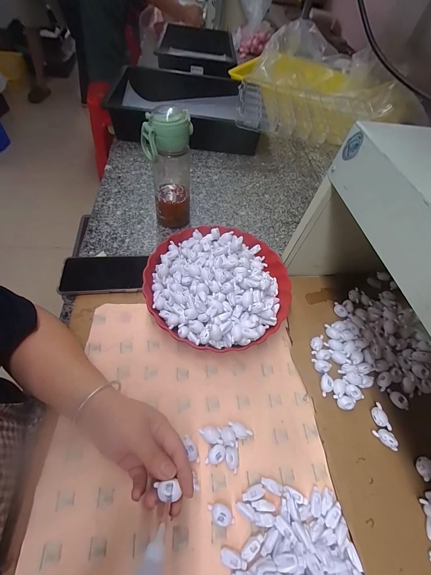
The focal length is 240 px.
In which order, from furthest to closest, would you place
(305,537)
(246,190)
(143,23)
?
(143,23)
(246,190)
(305,537)

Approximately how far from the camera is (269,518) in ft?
0.92

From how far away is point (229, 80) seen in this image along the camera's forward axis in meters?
0.79

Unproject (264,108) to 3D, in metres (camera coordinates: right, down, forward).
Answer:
(0.135, -0.499, 0.674)

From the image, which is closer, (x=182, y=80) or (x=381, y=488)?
(x=381, y=488)

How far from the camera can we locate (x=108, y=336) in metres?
0.38

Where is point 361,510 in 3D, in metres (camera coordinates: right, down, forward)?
(0.175, 0.266, 0.289)

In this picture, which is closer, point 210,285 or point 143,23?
point 210,285

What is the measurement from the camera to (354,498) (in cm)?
29.6

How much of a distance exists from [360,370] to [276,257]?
0.746 ft

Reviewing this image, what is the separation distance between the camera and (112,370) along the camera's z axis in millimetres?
353

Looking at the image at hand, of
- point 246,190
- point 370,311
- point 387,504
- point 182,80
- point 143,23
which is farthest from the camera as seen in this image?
point 143,23

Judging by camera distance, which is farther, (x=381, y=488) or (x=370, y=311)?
(x=370, y=311)

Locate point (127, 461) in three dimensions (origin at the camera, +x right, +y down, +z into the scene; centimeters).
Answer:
(-9.6, 19.0, 26.4)

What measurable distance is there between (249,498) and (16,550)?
0.25 metres

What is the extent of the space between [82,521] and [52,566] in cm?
3.9

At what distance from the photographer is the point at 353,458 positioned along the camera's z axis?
0.32 metres

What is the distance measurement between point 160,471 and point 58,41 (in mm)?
2762

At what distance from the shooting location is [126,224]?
1.694ft

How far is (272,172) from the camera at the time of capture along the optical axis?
69.2cm

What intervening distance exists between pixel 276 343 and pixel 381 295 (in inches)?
9.16

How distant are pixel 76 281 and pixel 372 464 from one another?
0.51 m

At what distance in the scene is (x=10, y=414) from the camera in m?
0.29
